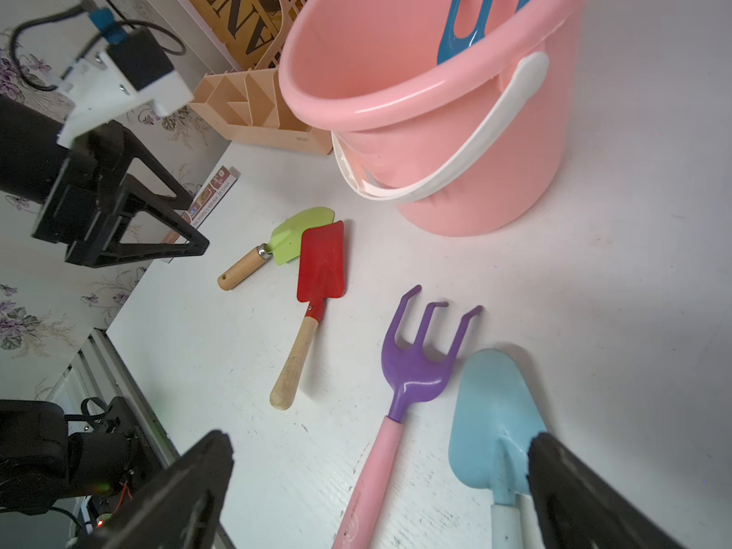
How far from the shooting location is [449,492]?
0.763 ft

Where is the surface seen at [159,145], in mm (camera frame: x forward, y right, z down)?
(604, -399, -234)

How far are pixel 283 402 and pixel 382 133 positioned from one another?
231 millimetres

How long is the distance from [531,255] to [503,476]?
16.7 centimetres

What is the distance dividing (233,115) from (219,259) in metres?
0.262

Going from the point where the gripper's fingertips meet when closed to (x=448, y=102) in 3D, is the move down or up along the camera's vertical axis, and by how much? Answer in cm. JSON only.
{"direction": "up", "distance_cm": 12.7}

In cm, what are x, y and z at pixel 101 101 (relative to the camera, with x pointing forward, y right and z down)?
(20.3, -17.2, -10.5)

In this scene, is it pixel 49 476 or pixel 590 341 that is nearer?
pixel 590 341

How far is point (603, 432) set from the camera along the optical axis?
20.4 cm

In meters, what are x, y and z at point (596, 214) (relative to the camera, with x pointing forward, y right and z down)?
(0.260, 0.198, -0.048)

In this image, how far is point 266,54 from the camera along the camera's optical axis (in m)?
0.515

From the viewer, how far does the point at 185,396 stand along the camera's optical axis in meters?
0.408

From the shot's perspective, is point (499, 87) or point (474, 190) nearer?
point (499, 87)

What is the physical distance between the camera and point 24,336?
534 millimetres

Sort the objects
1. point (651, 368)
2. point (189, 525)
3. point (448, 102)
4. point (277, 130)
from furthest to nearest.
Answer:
point (277, 130) → point (651, 368) → point (448, 102) → point (189, 525)

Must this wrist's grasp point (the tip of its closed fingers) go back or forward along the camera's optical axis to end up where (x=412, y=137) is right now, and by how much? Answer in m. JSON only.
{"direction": "forward", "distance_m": 0.079}

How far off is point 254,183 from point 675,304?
551 mm

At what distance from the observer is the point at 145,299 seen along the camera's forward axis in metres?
0.555

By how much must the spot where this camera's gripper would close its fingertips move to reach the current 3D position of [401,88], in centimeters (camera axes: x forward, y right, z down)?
(5.5, 1.5, -13.5)

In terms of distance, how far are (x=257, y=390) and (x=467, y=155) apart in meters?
0.320

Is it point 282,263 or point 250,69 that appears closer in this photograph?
point 282,263

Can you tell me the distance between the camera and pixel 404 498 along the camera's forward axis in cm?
24.4

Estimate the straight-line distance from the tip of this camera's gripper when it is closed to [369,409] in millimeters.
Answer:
201

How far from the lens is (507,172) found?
21.8cm

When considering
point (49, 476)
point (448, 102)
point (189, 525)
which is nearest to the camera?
point (189, 525)

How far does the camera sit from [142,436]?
15.99 inches

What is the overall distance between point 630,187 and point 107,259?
41.7 centimetres
